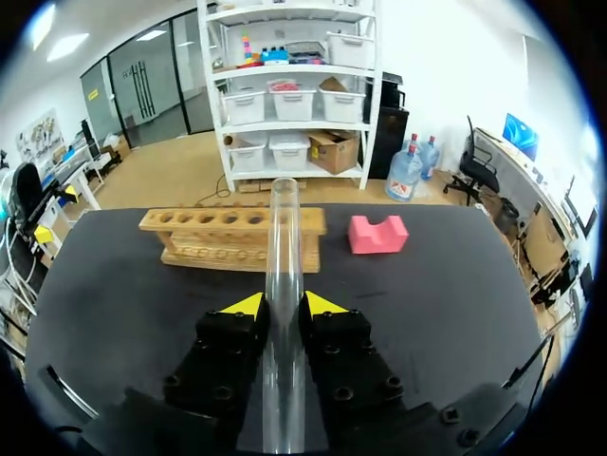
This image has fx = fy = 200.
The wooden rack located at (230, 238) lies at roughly 11 inches from the camera.
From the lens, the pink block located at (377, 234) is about 11 inches away.
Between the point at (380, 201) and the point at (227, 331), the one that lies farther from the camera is the point at (380, 201).
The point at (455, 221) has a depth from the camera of 13 inches.
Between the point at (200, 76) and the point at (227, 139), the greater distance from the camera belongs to the point at (200, 76).
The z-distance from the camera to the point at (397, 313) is 8 inches.
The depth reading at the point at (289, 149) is 56 inches.
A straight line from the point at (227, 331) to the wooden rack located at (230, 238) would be 9 inches long.
